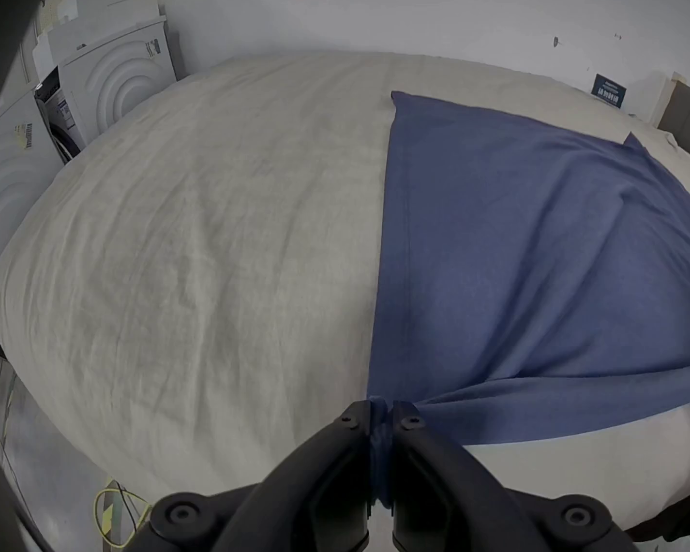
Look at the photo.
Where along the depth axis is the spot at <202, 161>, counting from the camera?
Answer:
Maybe 290 mm.
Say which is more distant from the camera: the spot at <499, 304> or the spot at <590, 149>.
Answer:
The spot at <590, 149>, I'd say.
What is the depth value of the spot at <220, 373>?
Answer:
144 mm, roughly.
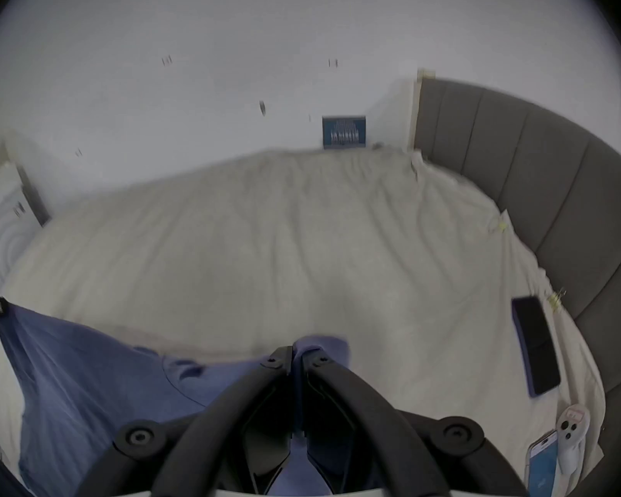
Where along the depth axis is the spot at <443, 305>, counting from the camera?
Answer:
Maybe 266 mm.
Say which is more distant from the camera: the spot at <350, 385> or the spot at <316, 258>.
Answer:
The spot at <316, 258>, I'd say.
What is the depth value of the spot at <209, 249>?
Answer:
378 mm, roughly.
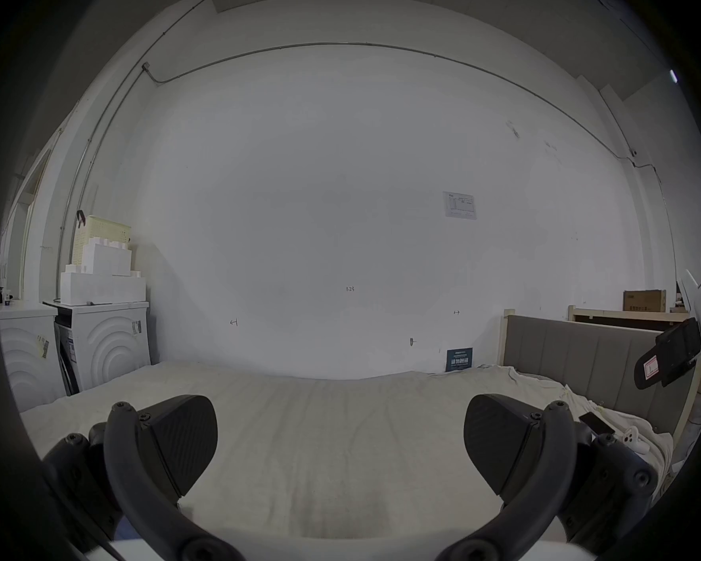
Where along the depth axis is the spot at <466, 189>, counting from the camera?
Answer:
Maybe 1233 mm.
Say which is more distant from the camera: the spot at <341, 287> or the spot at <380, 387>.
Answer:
The spot at <341, 287>, I'd say.
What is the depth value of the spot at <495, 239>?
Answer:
1226 mm, roughly.
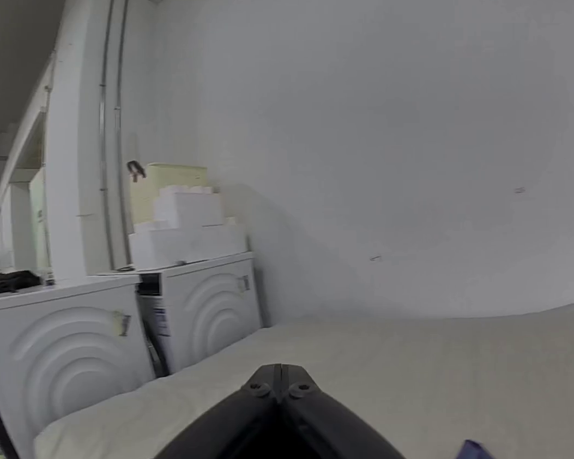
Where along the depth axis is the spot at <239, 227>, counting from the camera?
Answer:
Maybe 1574 mm.
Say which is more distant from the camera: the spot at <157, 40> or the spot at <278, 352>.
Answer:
The spot at <157, 40>, I'd say.
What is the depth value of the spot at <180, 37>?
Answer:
1961 mm, roughly.
